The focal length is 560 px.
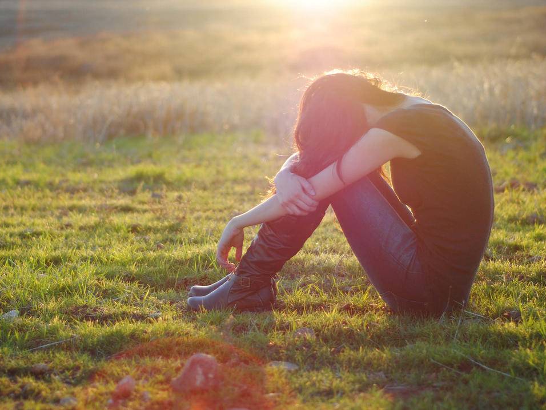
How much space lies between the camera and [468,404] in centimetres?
257

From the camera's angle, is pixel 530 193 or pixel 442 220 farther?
pixel 530 193

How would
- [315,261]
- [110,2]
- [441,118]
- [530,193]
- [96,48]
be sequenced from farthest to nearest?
[110,2] → [96,48] → [530,193] → [315,261] → [441,118]

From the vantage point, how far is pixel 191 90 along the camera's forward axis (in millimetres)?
12978

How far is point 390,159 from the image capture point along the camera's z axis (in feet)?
9.82

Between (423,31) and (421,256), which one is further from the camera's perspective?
(423,31)

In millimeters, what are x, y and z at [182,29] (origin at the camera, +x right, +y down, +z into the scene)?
(-7554, -14617, 46068)

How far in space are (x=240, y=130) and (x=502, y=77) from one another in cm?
561

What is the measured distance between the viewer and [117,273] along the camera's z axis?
4.34 metres

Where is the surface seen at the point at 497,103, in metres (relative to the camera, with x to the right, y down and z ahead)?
(4.18, -1.90, 10.57)

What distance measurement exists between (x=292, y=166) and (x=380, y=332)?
1115 millimetres

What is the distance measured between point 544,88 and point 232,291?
30.6 ft

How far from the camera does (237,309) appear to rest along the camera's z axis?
3.61 metres

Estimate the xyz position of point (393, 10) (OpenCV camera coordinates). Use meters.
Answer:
(11.93, -19.28, 55.58)

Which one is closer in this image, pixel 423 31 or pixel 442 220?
pixel 442 220

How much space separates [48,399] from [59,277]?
5.32ft

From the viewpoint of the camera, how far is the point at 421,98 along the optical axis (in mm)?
3064

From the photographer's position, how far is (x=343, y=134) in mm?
3056

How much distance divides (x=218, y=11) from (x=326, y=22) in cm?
1971

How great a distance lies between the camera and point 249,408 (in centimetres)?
257

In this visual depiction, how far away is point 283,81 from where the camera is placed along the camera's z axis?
16.4m

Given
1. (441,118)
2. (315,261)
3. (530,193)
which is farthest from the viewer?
(530,193)

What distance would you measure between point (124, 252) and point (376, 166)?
2597 millimetres
